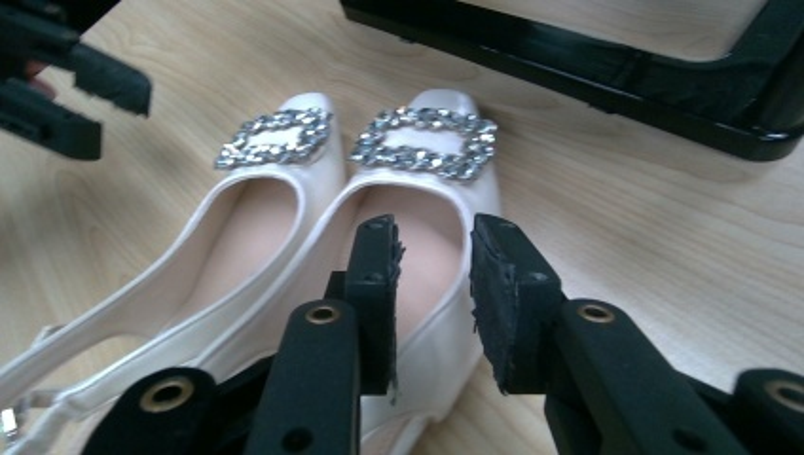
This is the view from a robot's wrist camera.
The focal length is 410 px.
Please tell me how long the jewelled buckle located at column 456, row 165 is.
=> About 2.2 inches.
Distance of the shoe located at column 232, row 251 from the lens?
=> About 8.6 inches.
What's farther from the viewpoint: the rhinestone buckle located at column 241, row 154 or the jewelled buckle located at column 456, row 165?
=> The rhinestone buckle.
